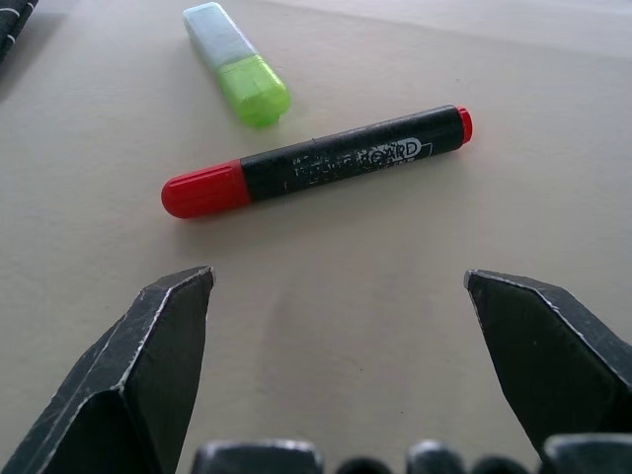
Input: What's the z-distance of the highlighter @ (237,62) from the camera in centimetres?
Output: 18.3
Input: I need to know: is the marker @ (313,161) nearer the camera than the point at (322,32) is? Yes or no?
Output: yes
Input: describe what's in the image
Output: A black marker with a red cap and a green and pale highlighter lie on a light surface, with part of another dark object at the top left corner and dark gripper fingers in the foreground.
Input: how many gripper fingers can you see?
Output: There are two gripper fingers in view.
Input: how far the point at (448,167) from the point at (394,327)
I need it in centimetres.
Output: 8.0
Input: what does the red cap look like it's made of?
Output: Plastic
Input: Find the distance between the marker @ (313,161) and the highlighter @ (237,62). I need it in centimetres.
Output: 7.1
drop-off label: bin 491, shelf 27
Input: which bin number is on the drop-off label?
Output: Bin 491
